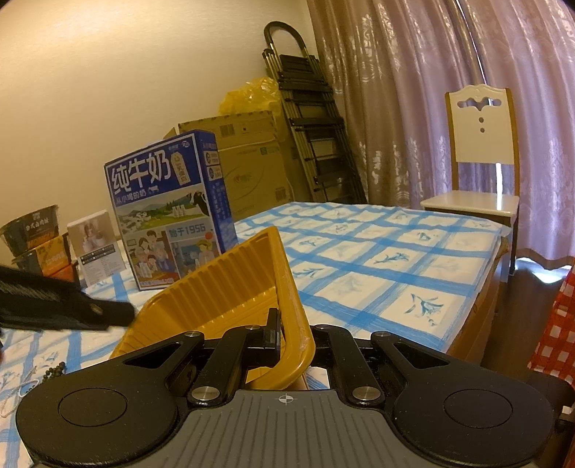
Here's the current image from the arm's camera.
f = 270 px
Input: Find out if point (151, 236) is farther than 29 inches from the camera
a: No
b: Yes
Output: a
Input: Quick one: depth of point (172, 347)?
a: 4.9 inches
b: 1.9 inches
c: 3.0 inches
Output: c
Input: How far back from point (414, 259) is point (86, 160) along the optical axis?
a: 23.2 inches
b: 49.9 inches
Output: a
